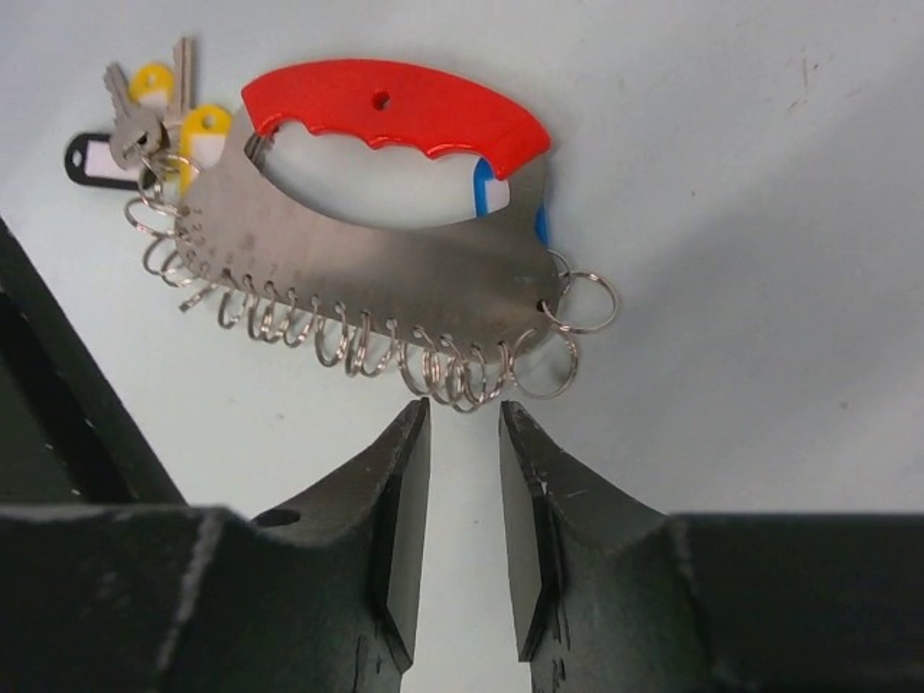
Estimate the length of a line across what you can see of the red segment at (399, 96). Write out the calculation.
Real size ≈ 2.8 cm
Edges: (391, 144), (405, 64)
Size in pixels = sqrt((405 - 391)^2 + (144 - 64)^2) = 81 px
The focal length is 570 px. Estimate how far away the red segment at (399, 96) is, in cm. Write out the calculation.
Distance = focal length * real size / size in pixels = 570 * 2.8 / 81 = 19.7 cm
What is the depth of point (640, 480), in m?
0.172
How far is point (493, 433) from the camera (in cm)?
18.6
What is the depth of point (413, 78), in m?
0.192
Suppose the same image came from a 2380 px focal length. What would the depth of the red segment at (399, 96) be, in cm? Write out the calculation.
Distance = focal length * real size / size in pixels = 2380 * 2.8 / 81 = 82.3 cm
